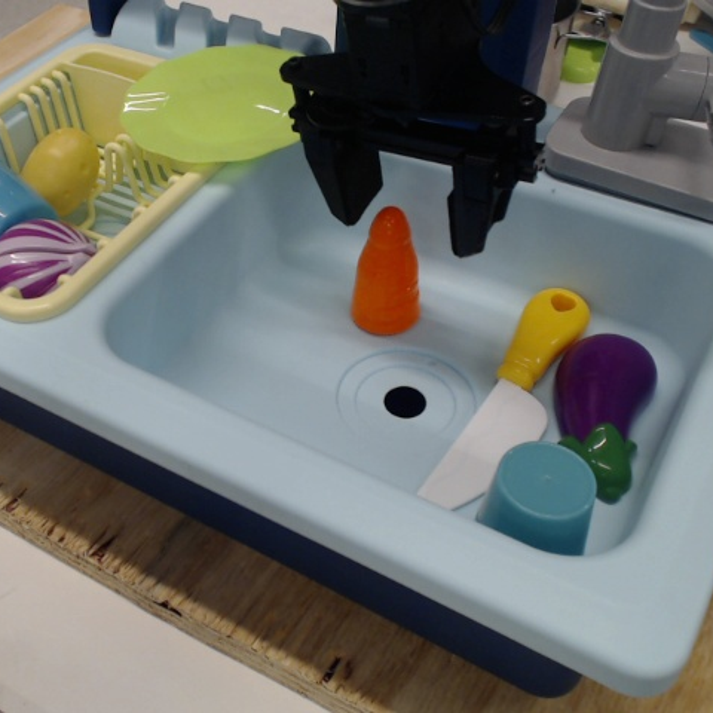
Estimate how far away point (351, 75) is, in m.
0.31
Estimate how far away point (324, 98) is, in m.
0.34
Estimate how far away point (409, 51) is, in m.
0.29
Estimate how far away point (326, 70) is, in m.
0.33
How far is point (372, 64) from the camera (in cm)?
30.0
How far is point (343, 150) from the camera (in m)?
0.35
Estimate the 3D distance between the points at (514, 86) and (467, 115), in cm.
2.0
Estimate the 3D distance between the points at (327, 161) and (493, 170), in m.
0.07
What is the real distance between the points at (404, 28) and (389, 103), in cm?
3.2
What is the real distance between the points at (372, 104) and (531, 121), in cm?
5.5
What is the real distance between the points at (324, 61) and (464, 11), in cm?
5.4
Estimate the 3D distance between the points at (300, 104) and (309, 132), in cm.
1.6
